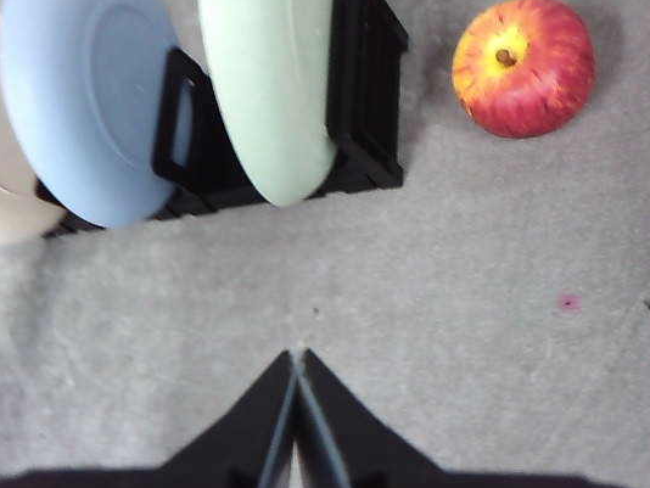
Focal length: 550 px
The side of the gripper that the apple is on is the right.
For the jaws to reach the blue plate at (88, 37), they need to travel 130 millimeters left, 76 millimeters up and 253 millimeters forward.
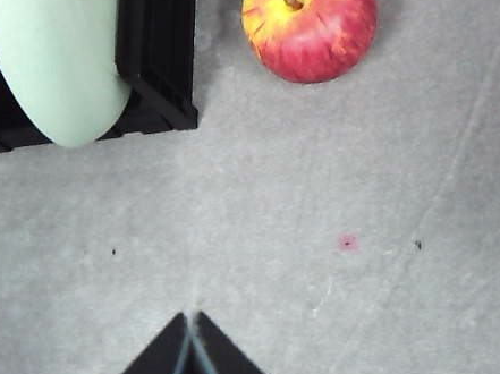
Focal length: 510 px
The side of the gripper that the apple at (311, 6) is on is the right.
